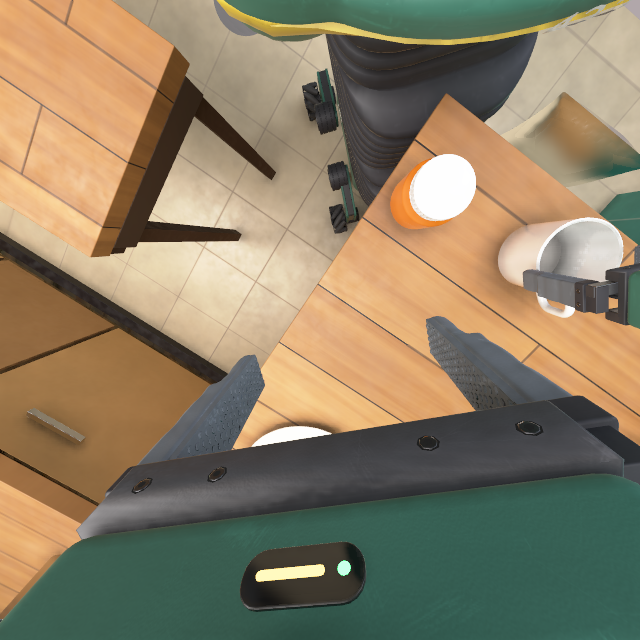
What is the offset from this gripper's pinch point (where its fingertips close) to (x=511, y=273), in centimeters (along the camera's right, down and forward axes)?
(27.3, -9.2, 23.9)

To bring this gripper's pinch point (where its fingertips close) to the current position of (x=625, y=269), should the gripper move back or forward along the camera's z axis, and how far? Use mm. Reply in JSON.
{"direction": "forward", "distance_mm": 51}

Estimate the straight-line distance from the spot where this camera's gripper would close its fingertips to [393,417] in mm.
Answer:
419

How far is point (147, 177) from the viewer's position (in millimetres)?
566

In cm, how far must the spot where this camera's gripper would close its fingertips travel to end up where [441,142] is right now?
40.2

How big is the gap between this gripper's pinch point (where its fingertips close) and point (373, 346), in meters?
0.34

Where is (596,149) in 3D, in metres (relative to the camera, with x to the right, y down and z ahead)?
(0.826, -0.509, 0.843)

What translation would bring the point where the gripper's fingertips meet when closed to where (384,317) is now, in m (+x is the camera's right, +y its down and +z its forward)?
(0.099, -0.026, 0.310)

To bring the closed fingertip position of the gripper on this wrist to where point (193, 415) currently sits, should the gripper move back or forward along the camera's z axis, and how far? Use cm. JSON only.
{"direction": "back", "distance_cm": 6.0}

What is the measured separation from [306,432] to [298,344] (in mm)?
176

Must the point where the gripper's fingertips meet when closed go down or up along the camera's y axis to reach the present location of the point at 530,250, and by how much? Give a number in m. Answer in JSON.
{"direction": "up", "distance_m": 0.114}

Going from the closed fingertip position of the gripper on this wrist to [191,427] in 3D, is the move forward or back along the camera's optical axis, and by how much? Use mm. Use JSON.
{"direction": "back", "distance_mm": 69}

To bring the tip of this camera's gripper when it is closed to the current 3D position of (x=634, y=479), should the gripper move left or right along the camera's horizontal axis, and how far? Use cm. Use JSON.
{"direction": "right", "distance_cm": 5.2}

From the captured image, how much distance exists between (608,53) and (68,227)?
73.27 inches

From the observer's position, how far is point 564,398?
78 millimetres

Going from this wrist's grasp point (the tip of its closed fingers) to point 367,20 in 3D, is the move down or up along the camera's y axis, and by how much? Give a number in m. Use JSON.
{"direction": "up", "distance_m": 0.245}

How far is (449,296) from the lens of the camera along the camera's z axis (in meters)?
0.48

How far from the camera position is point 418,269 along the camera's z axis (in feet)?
1.53

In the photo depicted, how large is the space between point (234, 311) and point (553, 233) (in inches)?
52.61

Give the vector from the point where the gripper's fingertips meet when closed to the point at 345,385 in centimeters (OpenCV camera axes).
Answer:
(3.5, 10.2, 35.2)
